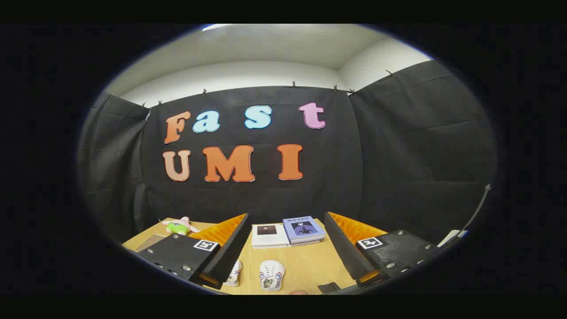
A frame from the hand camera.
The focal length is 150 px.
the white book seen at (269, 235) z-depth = 72.7 cm
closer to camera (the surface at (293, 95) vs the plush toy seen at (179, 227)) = the plush toy seen at (179, 227)
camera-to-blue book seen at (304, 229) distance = 67.9 cm
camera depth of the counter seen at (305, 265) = 45.5 cm
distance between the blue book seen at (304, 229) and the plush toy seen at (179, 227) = 69.9 cm
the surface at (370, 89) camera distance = 93.1 cm
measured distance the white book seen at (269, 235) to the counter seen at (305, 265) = 32.5 cm
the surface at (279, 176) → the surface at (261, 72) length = 142.6 cm
